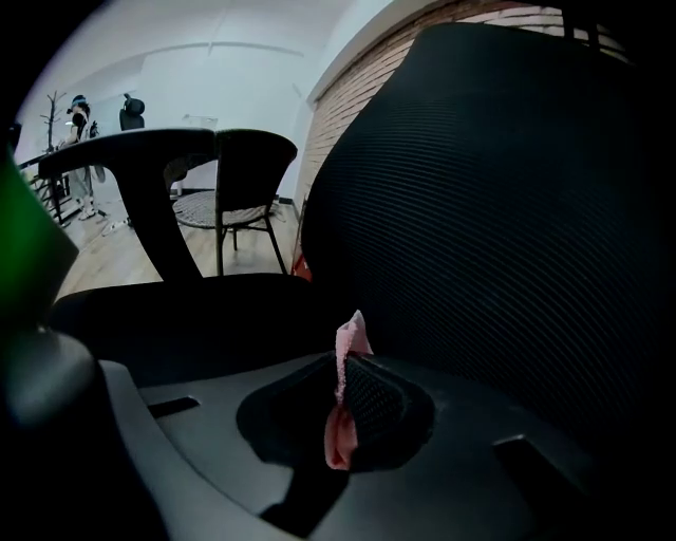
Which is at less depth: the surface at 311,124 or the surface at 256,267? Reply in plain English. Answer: The surface at 256,267 is closest.
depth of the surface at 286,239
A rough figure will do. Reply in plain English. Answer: The depth is 133 centimetres.
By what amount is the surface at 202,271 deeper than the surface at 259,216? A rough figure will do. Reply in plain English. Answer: About 13 centimetres.
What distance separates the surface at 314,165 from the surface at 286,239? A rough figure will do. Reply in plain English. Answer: Just about 73 centimetres.
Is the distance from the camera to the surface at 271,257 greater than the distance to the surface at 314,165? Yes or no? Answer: No
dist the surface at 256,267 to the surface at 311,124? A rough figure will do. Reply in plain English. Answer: approx 202 centimetres
